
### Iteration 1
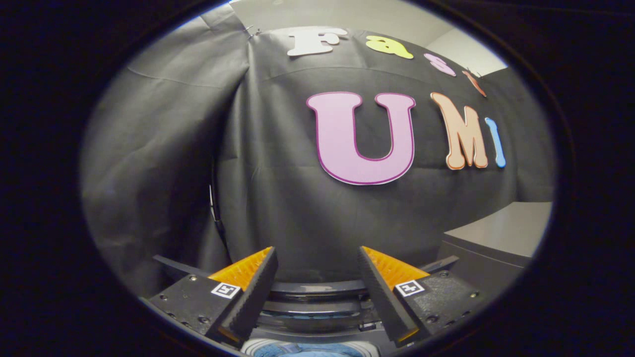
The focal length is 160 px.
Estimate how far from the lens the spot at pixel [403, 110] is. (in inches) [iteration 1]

The depth is 14.5 inches.


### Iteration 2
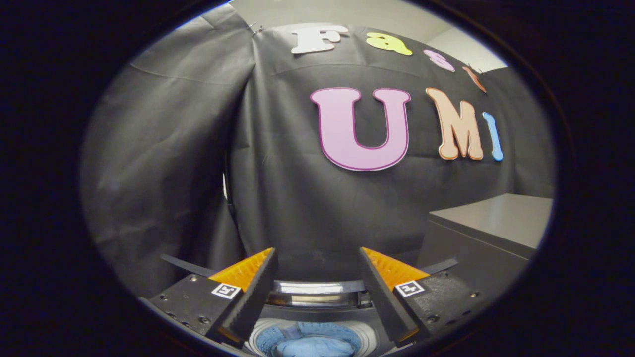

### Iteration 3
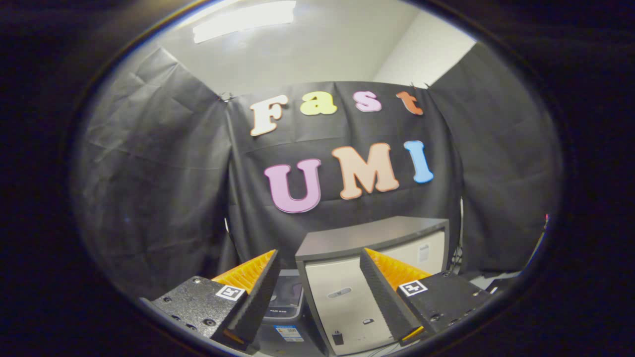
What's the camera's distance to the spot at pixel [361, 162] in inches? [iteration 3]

That's 32.6 inches.

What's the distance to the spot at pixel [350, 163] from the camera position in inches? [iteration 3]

Around 32.6 inches.

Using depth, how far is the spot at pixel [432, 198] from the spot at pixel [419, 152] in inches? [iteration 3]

roughly 13.3 inches

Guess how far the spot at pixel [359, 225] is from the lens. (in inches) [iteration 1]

Estimated at 15.6 inches.

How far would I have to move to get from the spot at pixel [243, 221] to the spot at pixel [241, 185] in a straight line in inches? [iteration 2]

About 4.9 inches.

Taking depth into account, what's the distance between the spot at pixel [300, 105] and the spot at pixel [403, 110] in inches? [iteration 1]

They're about 11.4 inches apart.

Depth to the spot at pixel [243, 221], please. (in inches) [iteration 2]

17.2 inches.

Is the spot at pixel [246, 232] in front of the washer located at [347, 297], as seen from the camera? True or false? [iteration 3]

False

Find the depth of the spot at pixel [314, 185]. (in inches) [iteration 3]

Looks like 32.4 inches.

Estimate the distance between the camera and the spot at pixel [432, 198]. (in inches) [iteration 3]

Its depth is about 31.6 inches.

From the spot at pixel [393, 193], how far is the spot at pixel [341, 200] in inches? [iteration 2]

About 6.2 inches apart.

